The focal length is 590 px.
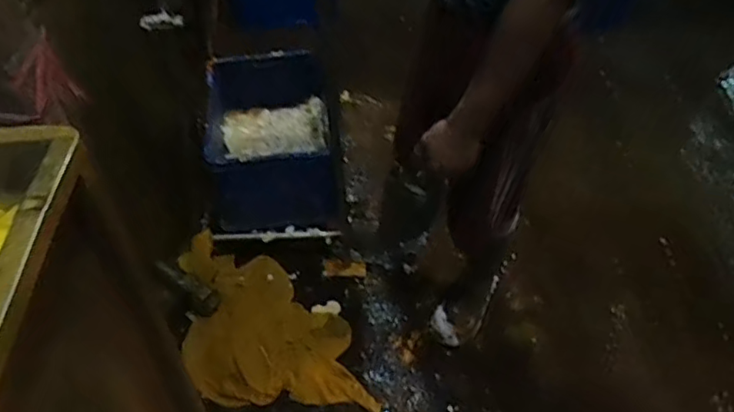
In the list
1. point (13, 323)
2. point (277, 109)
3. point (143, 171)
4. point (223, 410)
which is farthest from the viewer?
point (277, 109)

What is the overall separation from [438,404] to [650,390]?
0.606 m

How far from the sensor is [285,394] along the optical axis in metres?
1.427

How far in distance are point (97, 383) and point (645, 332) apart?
1.418 m

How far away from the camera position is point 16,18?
0.852 meters

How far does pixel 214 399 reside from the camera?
142.5cm

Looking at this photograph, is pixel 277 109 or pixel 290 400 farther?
pixel 277 109

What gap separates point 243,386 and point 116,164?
674mm

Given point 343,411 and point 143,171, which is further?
point 143,171

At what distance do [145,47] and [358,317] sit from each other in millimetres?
866

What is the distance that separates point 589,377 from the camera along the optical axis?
1604 millimetres

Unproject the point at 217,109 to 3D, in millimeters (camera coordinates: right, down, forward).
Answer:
(-453, -292, 1791)

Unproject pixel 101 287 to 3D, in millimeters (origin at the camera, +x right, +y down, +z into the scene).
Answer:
(-371, 114, 826)

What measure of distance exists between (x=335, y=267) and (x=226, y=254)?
0.312 m

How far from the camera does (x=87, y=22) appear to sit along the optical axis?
1.370 meters

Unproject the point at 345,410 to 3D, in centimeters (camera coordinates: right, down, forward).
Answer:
(-5.3, 49.8, 143.7)

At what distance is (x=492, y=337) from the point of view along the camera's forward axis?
158.1 cm

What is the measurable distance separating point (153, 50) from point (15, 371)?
98.7 cm

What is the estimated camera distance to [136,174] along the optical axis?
159.5 cm

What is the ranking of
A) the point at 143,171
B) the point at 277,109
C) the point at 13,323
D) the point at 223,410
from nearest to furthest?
1. the point at 13,323
2. the point at 223,410
3. the point at 143,171
4. the point at 277,109

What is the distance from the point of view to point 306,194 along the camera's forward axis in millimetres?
1535

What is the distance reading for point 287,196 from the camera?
154.9cm

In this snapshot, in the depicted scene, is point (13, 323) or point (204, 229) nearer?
point (13, 323)
